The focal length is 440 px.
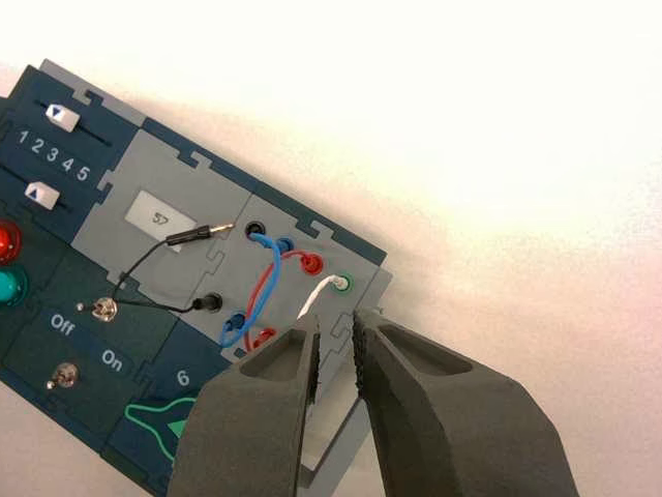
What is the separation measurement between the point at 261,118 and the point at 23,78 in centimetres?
18.6

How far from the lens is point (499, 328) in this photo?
1.175ft

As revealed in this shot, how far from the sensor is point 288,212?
0.968 ft

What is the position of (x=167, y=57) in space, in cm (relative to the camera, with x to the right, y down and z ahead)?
(-15.4, -17.9, 40.4)

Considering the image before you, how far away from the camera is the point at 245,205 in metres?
0.298

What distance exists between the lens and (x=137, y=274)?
0.301m

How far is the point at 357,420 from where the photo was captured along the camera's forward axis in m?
0.278

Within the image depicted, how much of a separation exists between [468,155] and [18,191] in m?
0.352

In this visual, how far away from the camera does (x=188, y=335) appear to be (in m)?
0.293

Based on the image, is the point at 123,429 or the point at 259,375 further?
the point at 123,429

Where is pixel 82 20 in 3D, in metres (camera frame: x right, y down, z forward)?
(-0.244, -0.224, 0.416)

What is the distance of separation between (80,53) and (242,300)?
315 mm

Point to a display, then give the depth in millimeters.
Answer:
[159, 217], 303 millimeters

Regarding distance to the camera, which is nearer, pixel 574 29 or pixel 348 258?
pixel 348 258

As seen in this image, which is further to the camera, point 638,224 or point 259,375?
point 638,224

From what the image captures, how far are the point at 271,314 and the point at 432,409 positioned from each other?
0.221 m

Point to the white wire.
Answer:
[313,294]

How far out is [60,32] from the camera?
1.367 feet

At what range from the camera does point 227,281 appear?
29.4 centimetres
